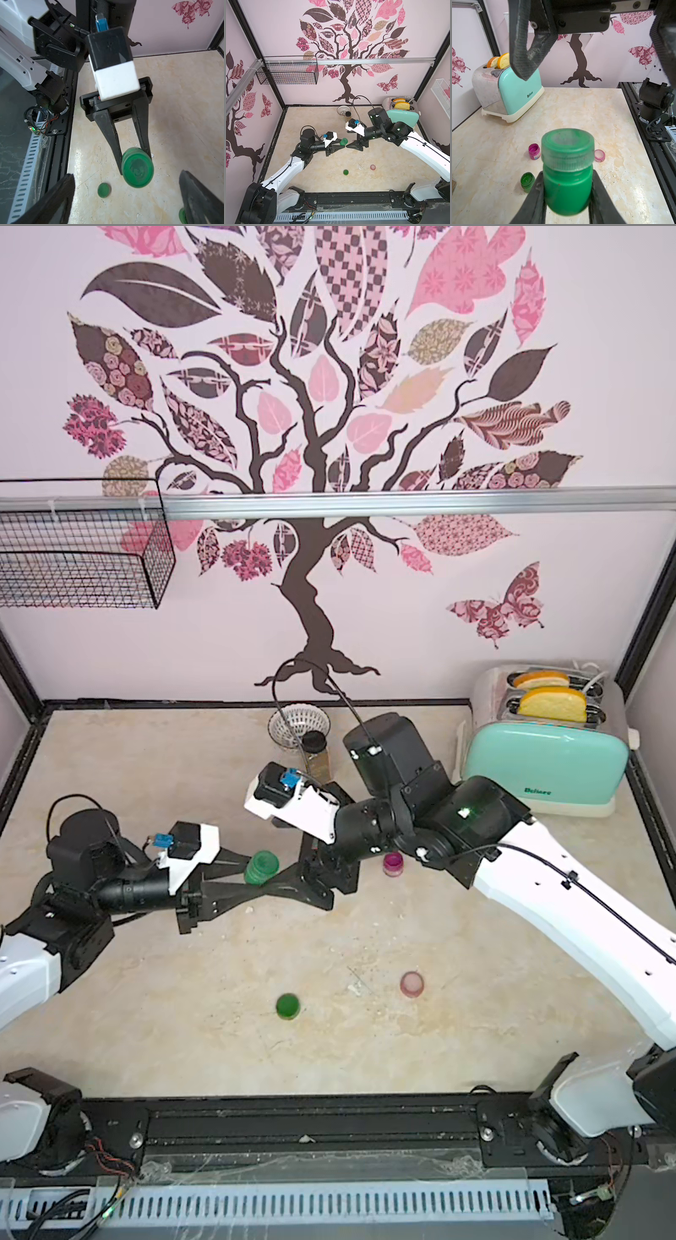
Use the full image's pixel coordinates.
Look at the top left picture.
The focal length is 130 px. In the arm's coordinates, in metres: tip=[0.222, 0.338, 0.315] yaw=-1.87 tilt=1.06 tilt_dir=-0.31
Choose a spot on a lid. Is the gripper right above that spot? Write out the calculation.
Lid: pixel (137, 170)
Spot straight below the gripper: (126, 184)
Gap right in the image ≈ 0.011 m
Gap up in the image ≈ 0.011 m
Image right, in the arm's axes = (cos(yaw), sin(yaw)) = (cos(-1.87), sin(-1.87)) = (-0.295, -0.956)
Image up, in the arm's axes = (-sin(yaw), cos(yaw)) = (0.956, -0.295)
Move = gap right × image right + gap up × image up = 0.011 × (-0.295, -0.956) + 0.011 × (0.956, -0.295) = (0.007, -0.014) m
Target = tip + move = (0.222, 0.338) + (0.007, -0.014) = (0.229, 0.324) m
Distance to move = √(0.007² + (-0.014)²) = 0.016 m
Lined up (within 0.02 m)? 0.016 < 0.02, so yes
